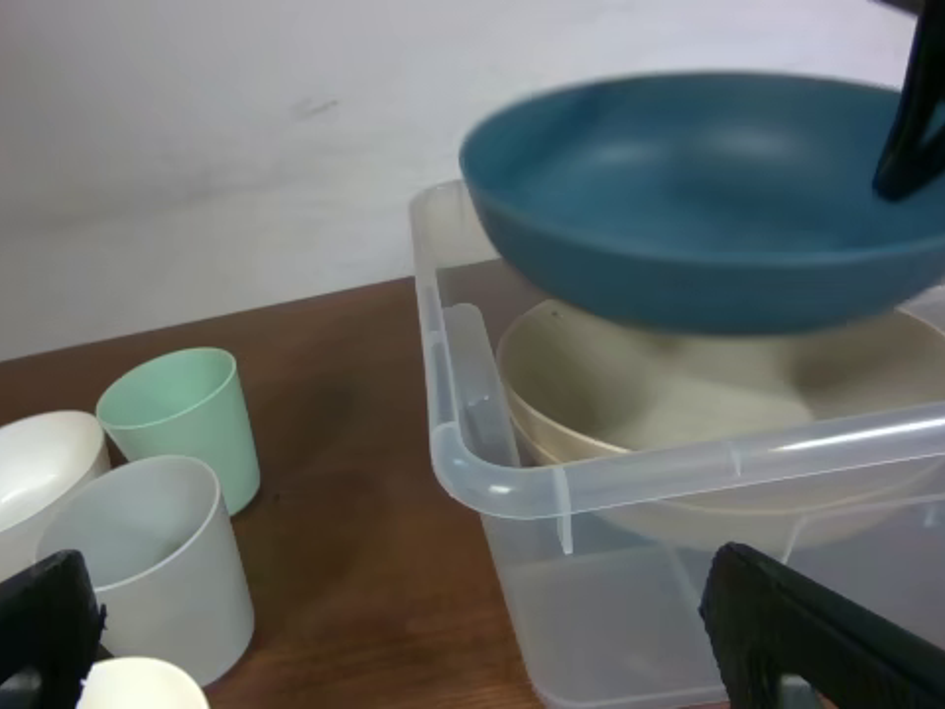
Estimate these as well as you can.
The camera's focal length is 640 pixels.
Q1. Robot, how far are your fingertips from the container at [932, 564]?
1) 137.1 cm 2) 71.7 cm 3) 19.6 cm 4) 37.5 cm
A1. 3) 19.6 cm

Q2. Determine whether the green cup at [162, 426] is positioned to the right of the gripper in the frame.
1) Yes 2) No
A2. 2) No

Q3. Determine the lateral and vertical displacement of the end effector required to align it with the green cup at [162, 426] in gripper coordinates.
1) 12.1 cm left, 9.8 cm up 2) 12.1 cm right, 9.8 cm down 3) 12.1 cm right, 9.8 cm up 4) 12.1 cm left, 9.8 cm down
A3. 4) 12.1 cm left, 9.8 cm down

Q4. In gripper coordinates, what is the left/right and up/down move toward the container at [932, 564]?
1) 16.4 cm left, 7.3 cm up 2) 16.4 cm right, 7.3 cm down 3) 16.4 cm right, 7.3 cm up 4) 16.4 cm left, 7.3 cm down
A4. 2) 16.4 cm right, 7.3 cm down

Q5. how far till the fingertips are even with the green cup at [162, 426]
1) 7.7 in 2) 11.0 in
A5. 1) 7.7 in

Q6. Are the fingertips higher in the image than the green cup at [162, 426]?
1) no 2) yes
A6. 1) no

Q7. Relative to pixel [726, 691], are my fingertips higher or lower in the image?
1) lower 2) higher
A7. 2) higher

